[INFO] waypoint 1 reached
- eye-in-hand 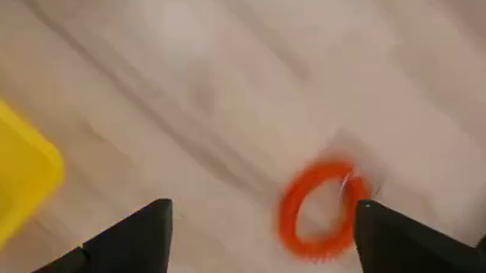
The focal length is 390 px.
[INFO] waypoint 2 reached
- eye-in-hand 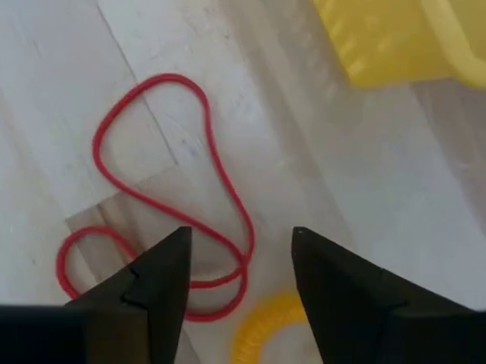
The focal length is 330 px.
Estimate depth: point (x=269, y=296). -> 11.7 cm
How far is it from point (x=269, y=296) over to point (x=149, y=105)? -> 7.9 cm
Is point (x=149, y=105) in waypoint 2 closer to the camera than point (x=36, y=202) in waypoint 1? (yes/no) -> yes
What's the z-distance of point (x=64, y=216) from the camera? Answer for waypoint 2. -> 10.7 cm
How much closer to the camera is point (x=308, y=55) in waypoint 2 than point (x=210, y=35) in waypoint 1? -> 8.4 cm
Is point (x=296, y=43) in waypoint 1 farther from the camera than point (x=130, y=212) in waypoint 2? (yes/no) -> yes
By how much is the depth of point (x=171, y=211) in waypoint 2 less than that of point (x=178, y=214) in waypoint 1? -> 9.2 cm
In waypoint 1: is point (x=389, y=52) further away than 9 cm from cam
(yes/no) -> yes
